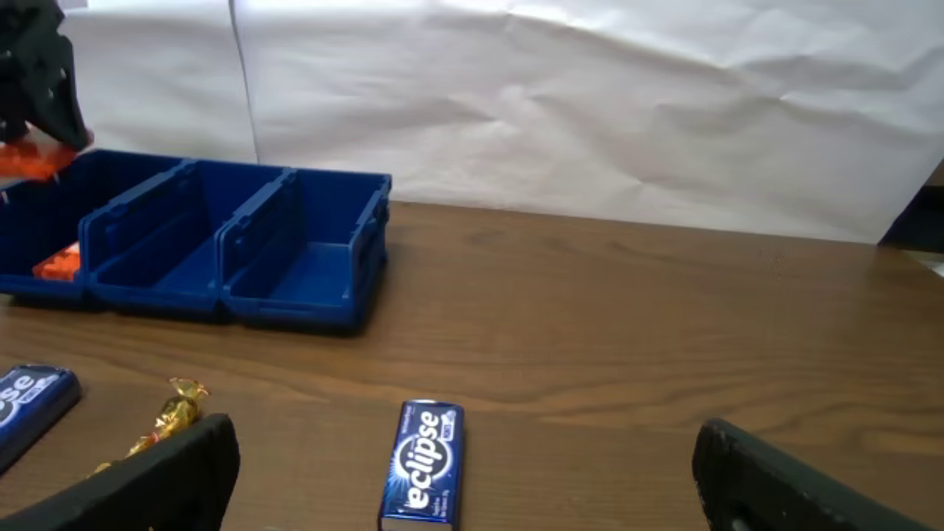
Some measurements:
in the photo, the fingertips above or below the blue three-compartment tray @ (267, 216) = below
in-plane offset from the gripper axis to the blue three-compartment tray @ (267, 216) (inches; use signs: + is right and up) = [-6.9, -3.1]
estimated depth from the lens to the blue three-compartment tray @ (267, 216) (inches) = 16.0
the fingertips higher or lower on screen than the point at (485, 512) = higher
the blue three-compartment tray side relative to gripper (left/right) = left
